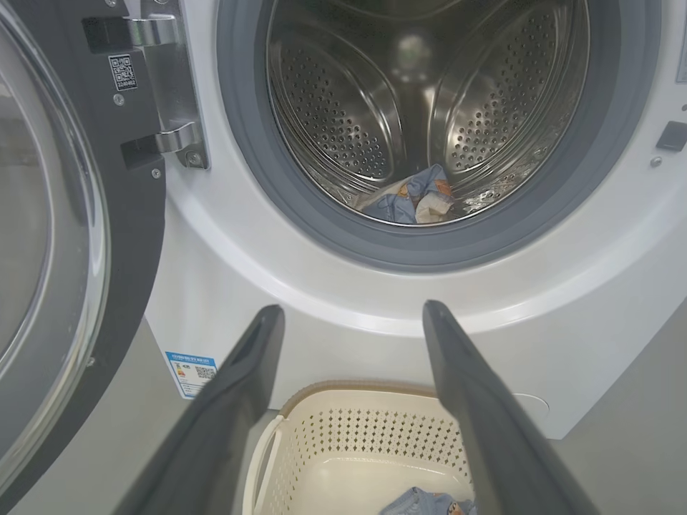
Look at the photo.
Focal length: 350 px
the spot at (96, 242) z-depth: 6.6 inches
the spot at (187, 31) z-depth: 9.5 inches
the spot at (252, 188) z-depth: 12.4 inches
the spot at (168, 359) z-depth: 18.8 inches
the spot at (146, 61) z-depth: 9.0 inches
